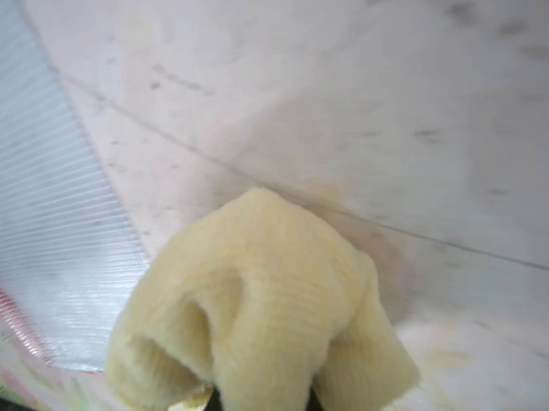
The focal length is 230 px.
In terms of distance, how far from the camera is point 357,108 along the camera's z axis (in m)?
0.068

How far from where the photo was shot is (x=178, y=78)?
7.5 cm

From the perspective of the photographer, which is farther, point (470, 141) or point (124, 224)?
point (124, 224)

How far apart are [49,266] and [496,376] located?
0.237m

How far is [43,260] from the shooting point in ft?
0.453

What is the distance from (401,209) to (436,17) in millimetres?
47

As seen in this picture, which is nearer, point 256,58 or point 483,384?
point 256,58

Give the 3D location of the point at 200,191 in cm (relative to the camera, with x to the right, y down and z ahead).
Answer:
(-3.0, -0.5, 9.1)

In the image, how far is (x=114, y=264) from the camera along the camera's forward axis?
4.81 inches

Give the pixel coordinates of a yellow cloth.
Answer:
(263, 284)

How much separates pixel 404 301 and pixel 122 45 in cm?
13.3

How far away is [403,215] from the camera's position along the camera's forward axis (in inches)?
3.07

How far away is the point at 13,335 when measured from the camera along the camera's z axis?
0.207 metres

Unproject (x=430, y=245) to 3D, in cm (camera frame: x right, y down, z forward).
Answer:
(5.1, 1.2, 8.0)

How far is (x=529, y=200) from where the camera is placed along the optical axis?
69mm

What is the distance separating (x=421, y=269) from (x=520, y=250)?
2.6 cm

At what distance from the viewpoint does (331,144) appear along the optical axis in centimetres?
7.4

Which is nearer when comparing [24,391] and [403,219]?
[403,219]
